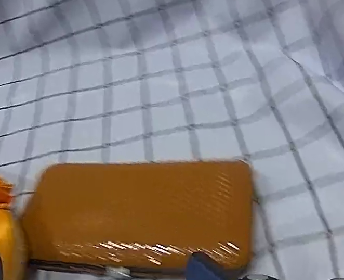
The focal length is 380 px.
- lens-to-brown case at pixel (144, 216) distance: 23.4 centimeters
- range the brown case at pixel (144, 216) to the pale blue checked cloth at pixel (139, 2): 23.0 centimeters
- the point at (338, 109) camera depth: 25.7 centimeters
- the pale blue checked cloth at pixel (139, 2) distance from lens: 37.2 centimeters
- greater camera distance (the point at (272, 228), the point at (18, 16)): the point at (18, 16)
- the point at (280, 111) depth value: 29.4 centimeters
- closer to camera (the point at (259, 97) vs the point at (297, 184)): the point at (297, 184)
- estimated depth of the point at (331, 72): 31.6 centimeters
